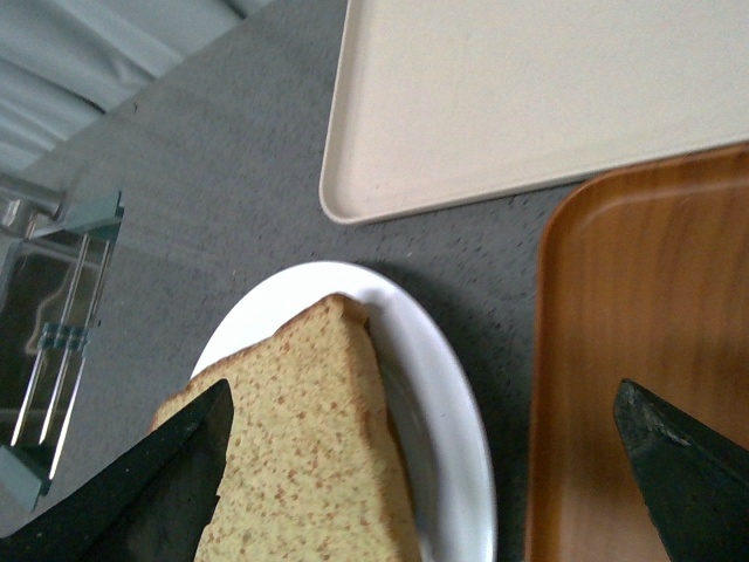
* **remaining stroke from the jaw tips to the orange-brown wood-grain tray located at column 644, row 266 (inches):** 3.0
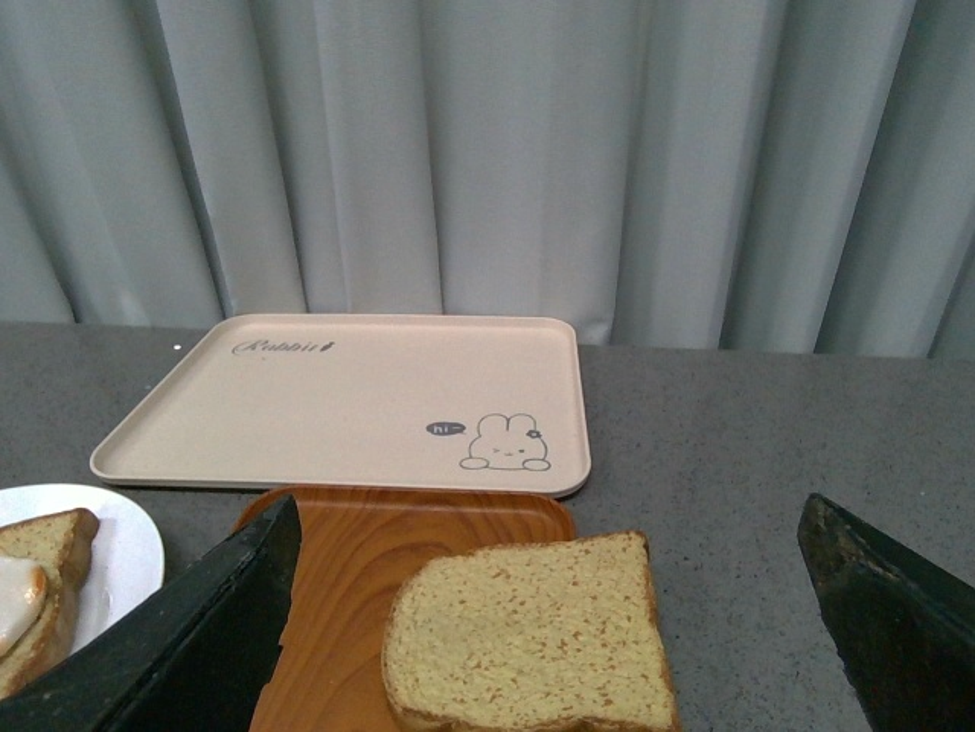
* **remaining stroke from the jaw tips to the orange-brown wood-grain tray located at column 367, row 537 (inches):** 8.4
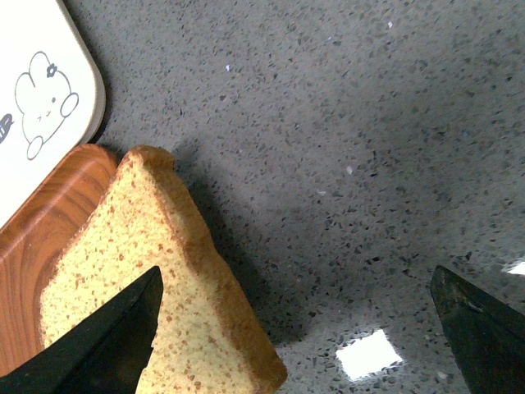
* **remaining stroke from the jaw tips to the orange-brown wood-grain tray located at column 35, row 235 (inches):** 4.4
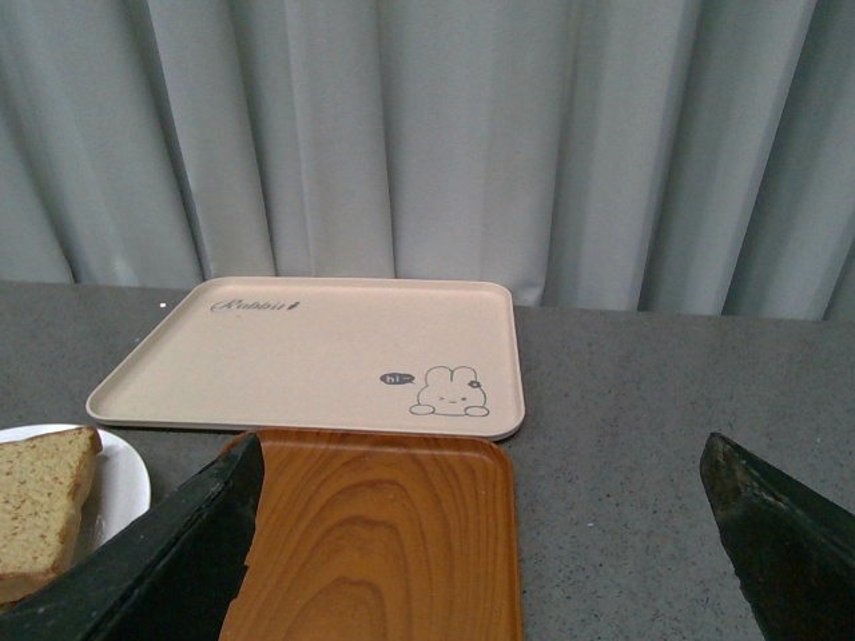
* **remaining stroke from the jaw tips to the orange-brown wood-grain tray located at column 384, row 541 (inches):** 6.1
